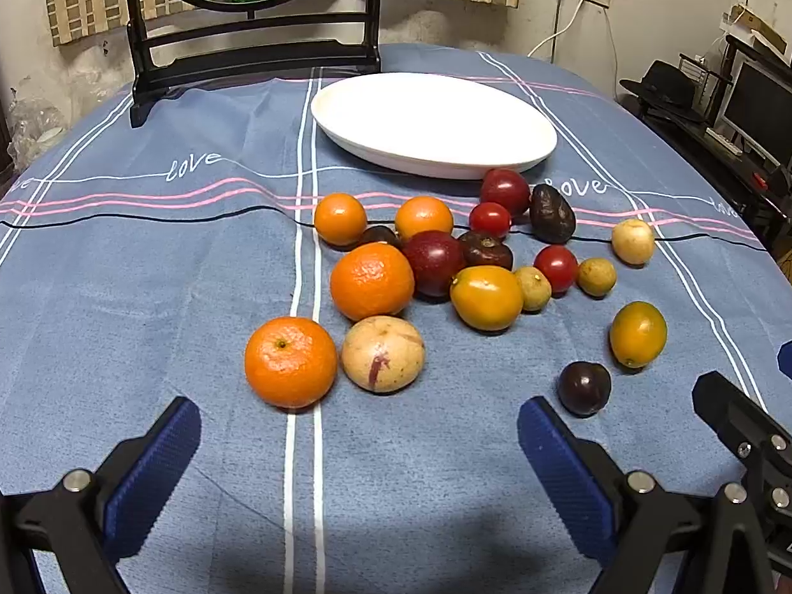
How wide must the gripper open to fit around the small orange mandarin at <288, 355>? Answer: About 4.3 cm across.
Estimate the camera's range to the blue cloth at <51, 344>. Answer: Its depth is about 20.0 cm.
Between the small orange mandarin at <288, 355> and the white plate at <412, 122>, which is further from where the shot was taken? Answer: I think the white plate.
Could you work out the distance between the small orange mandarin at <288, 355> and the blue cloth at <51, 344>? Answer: Estimated: 17.5 cm.
